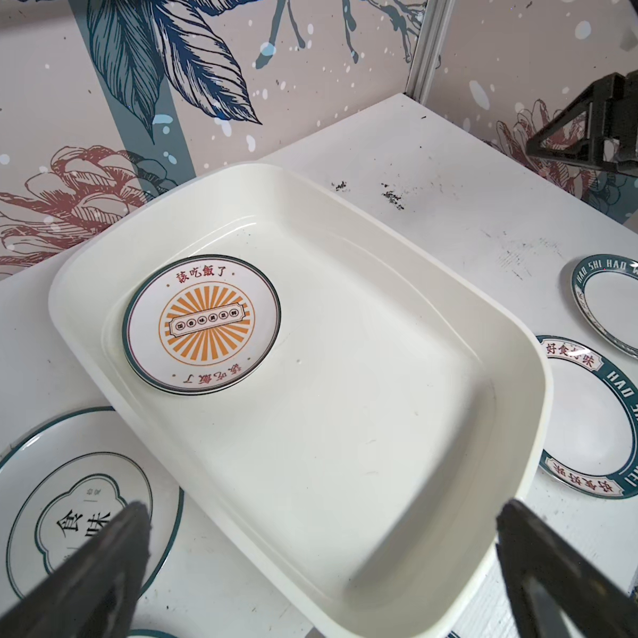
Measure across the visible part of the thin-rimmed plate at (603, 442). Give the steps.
True size ≈ 16.9 cm
Edges: (597, 352), (601, 497)
Size in pixels = √((601 − 597)² + (497 − 352)²) = 145 px
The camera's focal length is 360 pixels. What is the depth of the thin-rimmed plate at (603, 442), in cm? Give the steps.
Distance = focal length × true size ÷ size in pixels = 360 × 16.9 ÷ 145 = 42.0 cm
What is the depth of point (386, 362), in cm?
43.8
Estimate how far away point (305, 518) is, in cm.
34.3
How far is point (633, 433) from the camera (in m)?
0.41
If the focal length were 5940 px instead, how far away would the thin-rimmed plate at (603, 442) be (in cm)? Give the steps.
Distance = focal length × true size ÷ size in pixels = 5940 × 16.9 ÷ 145 = 692.3 cm
